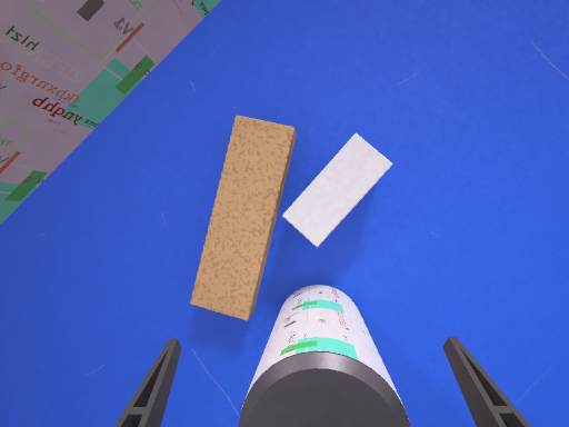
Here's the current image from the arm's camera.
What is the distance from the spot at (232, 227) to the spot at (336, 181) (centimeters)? Around 8.4 cm
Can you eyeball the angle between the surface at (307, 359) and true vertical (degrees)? Around 44°
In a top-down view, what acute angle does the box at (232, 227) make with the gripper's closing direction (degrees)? Around 76°
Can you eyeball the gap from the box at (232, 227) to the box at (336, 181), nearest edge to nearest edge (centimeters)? Around 0.9 cm
